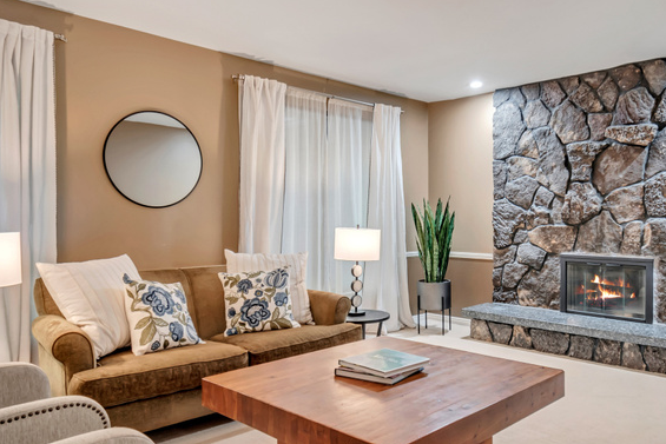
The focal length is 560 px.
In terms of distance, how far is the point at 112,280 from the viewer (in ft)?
11.4

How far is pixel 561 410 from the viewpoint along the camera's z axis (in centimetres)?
323

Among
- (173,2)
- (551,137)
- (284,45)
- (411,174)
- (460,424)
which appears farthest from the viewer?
(411,174)

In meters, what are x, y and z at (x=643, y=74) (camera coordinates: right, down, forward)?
(2.61, -1.24, 4.40)

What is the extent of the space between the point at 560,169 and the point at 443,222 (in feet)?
4.15

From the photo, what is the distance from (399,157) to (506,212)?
123cm

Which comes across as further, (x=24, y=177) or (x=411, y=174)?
(x=411, y=174)

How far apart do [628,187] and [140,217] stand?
3906 mm

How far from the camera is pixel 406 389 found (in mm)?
2313

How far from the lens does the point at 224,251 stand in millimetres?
4365

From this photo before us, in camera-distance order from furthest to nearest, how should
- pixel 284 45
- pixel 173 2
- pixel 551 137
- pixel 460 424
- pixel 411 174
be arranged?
pixel 411 174 → pixel 551 137 → pixel 284 45 → pixel 173 2 → pixel 460 424

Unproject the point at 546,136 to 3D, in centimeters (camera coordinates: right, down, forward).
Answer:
(205, -82, 510)

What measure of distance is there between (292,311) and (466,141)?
295cm

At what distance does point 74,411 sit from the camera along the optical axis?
6.19 feet

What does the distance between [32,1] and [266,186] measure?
194 cm

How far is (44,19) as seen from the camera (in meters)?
3.71

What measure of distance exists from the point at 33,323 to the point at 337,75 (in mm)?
3151

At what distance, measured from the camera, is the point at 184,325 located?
3.43m

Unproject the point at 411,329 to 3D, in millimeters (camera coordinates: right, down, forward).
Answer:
(842, 1111, 5687)

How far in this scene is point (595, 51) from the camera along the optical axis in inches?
163

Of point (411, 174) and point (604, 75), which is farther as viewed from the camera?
point (411, 174)

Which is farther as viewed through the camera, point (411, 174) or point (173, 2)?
point (411, 174)

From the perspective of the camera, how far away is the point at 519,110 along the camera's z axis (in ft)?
17.5
